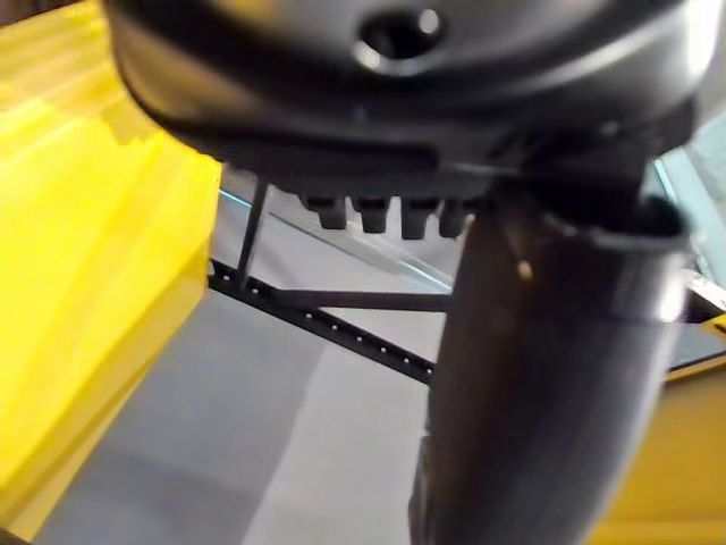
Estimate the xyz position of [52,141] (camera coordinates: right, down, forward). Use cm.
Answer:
(-15.6, -7.3, 15.9)

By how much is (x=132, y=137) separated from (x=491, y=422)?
269 millimetres

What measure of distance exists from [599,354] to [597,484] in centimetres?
2.1

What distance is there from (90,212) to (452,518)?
0.264 m

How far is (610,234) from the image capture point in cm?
4.3

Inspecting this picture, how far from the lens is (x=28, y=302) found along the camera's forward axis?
19.7 centimetres

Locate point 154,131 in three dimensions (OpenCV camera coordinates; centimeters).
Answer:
(-15.8, -11.4, 23.8)

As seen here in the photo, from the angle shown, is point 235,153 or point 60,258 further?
point 60,258

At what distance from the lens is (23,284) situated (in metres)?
0.185

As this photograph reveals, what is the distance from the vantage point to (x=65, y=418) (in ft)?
1.057

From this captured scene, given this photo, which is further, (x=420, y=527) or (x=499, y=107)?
(x=420, y=527)

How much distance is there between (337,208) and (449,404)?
2.33 inches

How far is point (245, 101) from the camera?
0.150ft

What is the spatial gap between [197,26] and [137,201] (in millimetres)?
279

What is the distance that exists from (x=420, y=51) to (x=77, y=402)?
0.444 metres

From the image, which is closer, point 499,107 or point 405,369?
point 499,107

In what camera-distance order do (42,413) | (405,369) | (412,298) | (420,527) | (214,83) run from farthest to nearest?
(405,369)
(412,298)
(42,413)
(420,527)
(214,83)

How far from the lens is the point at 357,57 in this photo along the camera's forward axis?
0.141 ft

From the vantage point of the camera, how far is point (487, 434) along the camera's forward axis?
53 millimetres

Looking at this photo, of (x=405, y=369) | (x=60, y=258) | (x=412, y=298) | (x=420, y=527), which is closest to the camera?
(x=420, y=527)

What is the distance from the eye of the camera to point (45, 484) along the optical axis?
34.5 centimetres

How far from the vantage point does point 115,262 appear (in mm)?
275

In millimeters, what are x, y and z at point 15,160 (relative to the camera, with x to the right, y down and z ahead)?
(-159, -58, 144)
